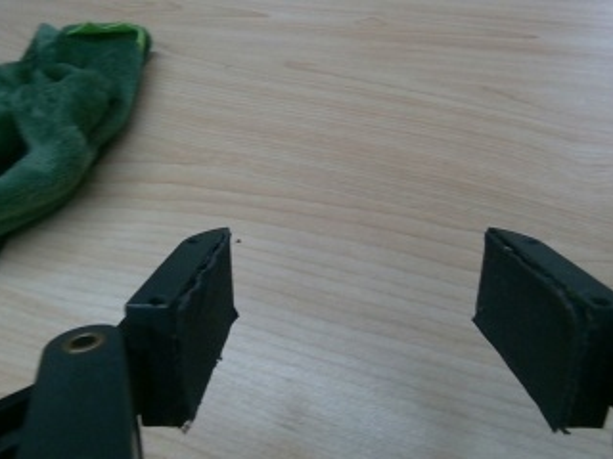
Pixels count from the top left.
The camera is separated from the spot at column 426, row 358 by 13.9 cm.
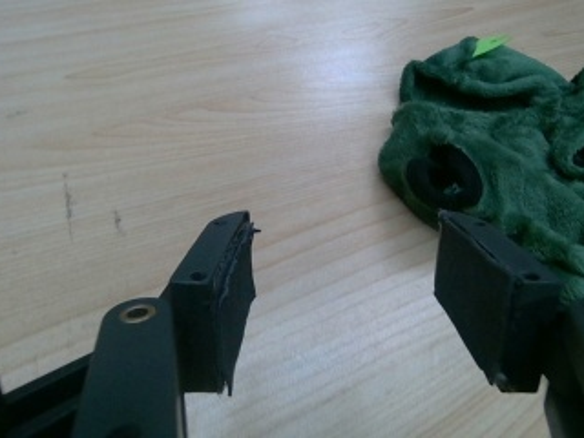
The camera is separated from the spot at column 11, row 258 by 18.0 cm.
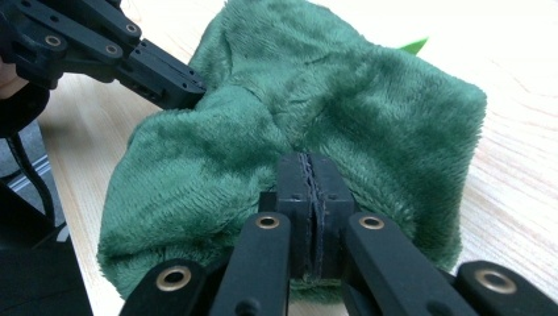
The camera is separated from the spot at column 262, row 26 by 14.7 cm.
